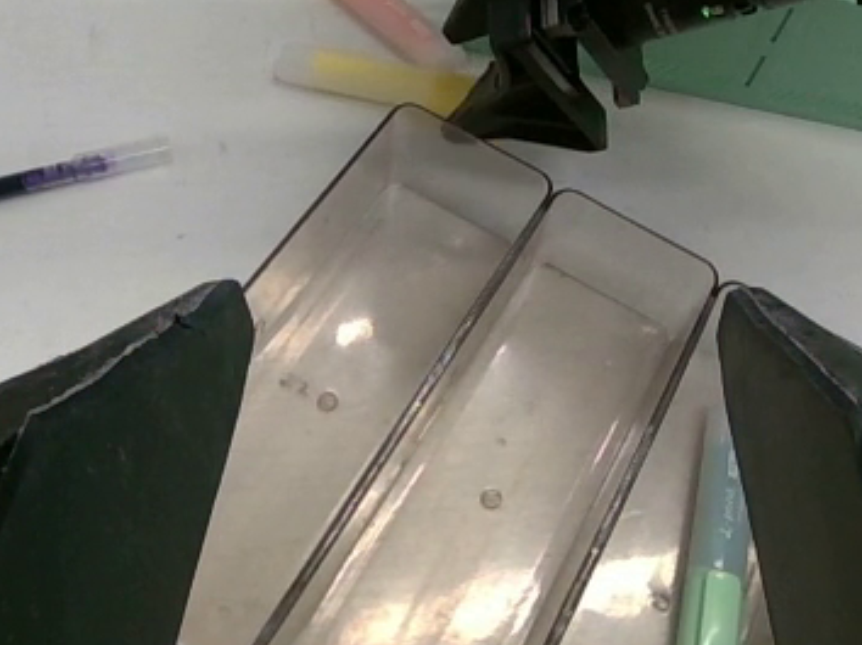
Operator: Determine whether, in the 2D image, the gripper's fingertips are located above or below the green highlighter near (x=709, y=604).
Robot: above
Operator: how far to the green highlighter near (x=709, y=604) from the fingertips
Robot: approx 26.9 cm
